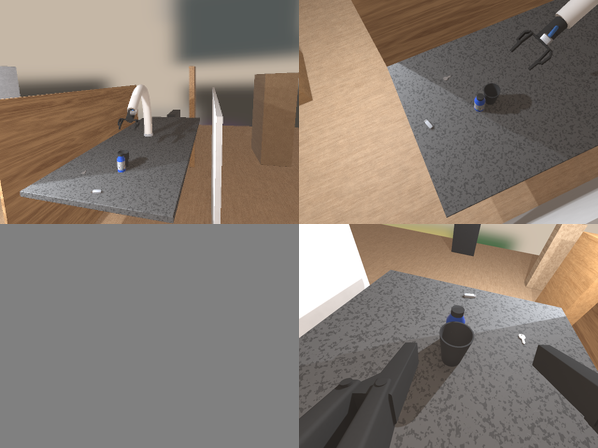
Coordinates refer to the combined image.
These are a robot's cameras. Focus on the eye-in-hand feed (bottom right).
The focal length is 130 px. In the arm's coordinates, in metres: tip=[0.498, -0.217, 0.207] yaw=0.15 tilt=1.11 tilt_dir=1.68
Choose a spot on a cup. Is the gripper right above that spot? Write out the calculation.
Cup: at (454, 338)
Spot straight below the gripper: (448, 412)
Offset right in the picture: about 0.008 m
Offset up in the picture: about 0.149 m
Picture right, in the arm's axes = (cos(yaw), sin(yaw)) = (cos(0.15), sin(0.15)) = (0.989, 0.149)
Picture up, in the arm's axes = (-sin(yaw), cos(yaw)) = (-0.149, 0.989)
Move = offset right * picture right + offset up * picture up = 0.008 * (0.989, 0.149) + 0.149 * (-0.149, 0.989) = (-0.014, 0.149) m
Goal = tip + move = (0.498, -0.217) + (-0.014, 0.149) = (0.484, -0.068) m
Distance to move = sqrt((-0.014)^2 + 0.149^2) = 0.150 m
Lined up (within 0.02 m)? 0.150 >= 0.02, so no
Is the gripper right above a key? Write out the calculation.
Key: at (522, 338)
Spot straight below the gripper: (448, 412)
Offset right in the picture: about 0.225 m
Offset up in the picture: about 0.208 m
Picture right, in the arm's axes = (cos(yaw), sin(yaw)) = (cos(0.15), sin(0.15)) = (0.989, 0.149)
Picture up, in the arm's axes = (-sin(yaw), cos(yaw)) = (-0.149, 0.989)
Move = offset right * picture right + offset up * picture up = 0.225 * (0.989, 0.149) + 0.208 * (-0.149, 0.989) = (0.192, 0.239) m
Goal = tip + move = (0.498, -0.217) + (0.192, 0.239) = (0.690, 0.022) m
Distance to move = sqrt(0.192^2 + 0.239^2) = 0.307 m
Lined up (within 0.02 m)? 0.307 >= 0.02, so no
